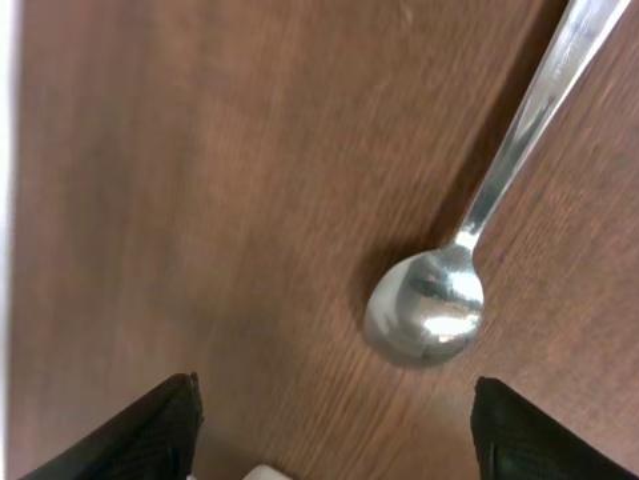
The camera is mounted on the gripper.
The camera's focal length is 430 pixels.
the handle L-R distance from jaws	right: 7.5 cm
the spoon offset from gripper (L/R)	right: 3.5 cm
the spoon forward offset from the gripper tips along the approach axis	6.6 cm
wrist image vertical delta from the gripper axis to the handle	up: 7.1 cm
